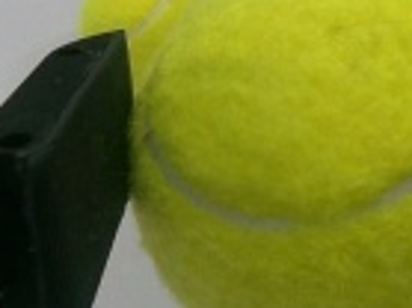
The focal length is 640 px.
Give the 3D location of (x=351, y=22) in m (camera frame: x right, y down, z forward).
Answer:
(0.020, -0.018, 0.087)

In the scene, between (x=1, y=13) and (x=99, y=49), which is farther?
(x=1, y=13)

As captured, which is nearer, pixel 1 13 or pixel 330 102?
pixel 330 102

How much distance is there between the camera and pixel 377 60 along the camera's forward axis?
85 mm

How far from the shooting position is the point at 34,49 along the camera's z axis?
0.350m

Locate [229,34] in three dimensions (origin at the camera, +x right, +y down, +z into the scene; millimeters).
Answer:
(4, -17, 93)

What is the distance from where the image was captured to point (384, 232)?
0.277 feet

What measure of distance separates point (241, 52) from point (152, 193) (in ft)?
0.091

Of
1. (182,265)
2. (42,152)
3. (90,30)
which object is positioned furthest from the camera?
(90,30)

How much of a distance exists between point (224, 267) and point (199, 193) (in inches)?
0.45

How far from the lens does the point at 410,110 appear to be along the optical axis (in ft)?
0.274

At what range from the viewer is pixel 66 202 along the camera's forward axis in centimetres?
8.6

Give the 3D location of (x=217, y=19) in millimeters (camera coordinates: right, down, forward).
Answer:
(2, -20, 95)

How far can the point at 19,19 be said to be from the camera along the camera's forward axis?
36.8cm

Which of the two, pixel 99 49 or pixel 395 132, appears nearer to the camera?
pixel 395 132

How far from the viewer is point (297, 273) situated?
8.9cm

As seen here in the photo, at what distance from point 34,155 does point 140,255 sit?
190mm

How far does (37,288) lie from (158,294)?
6.72 inches

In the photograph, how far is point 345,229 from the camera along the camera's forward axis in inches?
3.37

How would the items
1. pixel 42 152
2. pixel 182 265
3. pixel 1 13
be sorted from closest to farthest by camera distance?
pixel 42 152 → pixel 182 265 → pixel 1 13

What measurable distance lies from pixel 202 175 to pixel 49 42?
0.921 feet

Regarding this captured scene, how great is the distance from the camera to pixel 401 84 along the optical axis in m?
0.084
